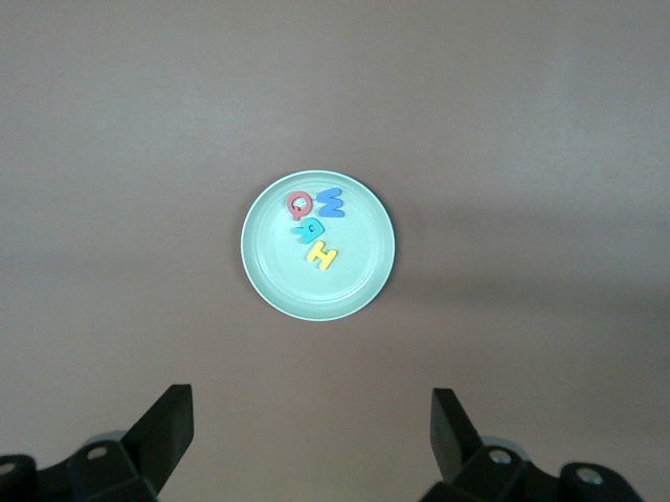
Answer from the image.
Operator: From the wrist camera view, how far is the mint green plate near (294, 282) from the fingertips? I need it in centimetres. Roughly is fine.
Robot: Something like 40 centimetres.
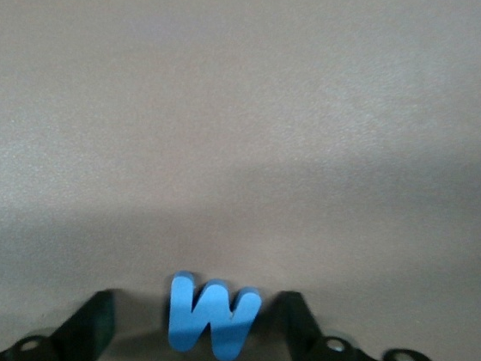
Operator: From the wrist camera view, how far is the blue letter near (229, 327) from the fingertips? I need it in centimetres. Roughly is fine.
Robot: Something like 3 centimetres.
